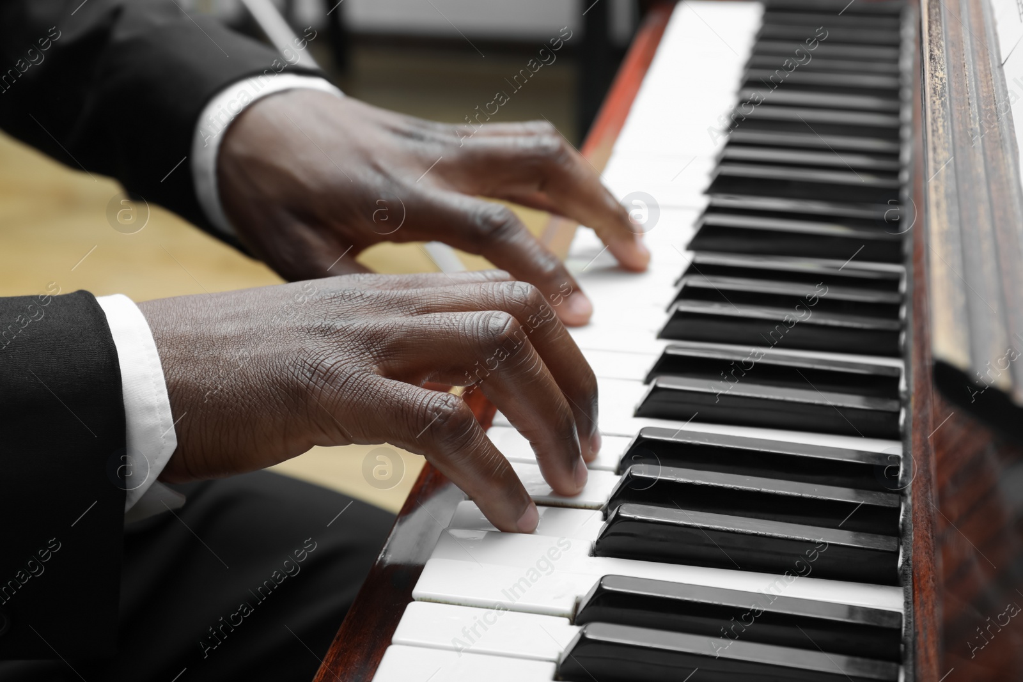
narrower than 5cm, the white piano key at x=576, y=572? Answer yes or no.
yes

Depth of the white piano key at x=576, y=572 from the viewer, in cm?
43.1cm

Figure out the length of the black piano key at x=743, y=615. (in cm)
9.3cm

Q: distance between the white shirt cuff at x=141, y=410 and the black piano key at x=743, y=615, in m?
0.196m

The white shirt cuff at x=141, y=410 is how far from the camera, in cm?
44.8cm

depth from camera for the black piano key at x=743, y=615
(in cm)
41.2cm

